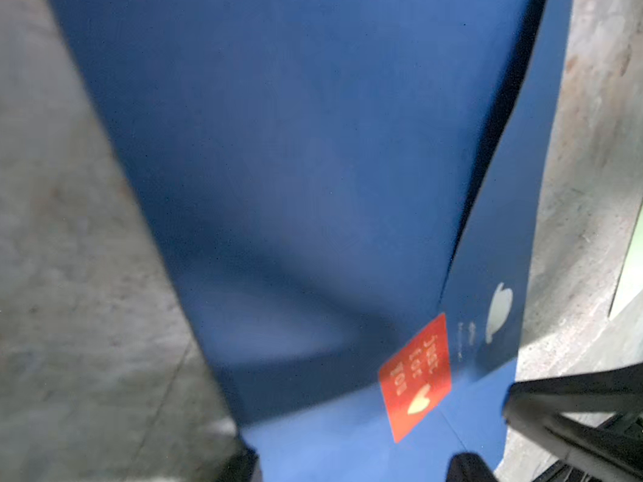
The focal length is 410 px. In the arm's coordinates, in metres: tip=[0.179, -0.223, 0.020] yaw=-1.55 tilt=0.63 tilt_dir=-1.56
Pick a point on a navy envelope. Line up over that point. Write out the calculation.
Navy envelope: pixel (305, 52)
Where the gripper would land: (316, 420)
Offset right in the picture ~ 0.001 m
Offset up in the picture ~ 0.083 m
Picture right, in the arm's axes = (cos(yaw), sin(yaw)) = (cos(-1.55), sin(-1.55)) = (0.021, -1.000)
Picture up, in the arm's axes = (-sin(yaw), cos(yaw)) = (1.000, 0.021)
Move = offset right * picture right + offset up * picture up = 0.001 * (0.021, -1.000) + 0.083 * (1.000, 0.021) = (0.083, 0.001) m
Target = tip + move = (0.179, -0.223) + (0.083, 0.001) = (0.262, -0.222) m
Length of the move = sqrt(0.083**2 + 0.001**2) = 0.083 m
Lined up before the move (within 0.02 m)? 0.083 >= 0.02, so no
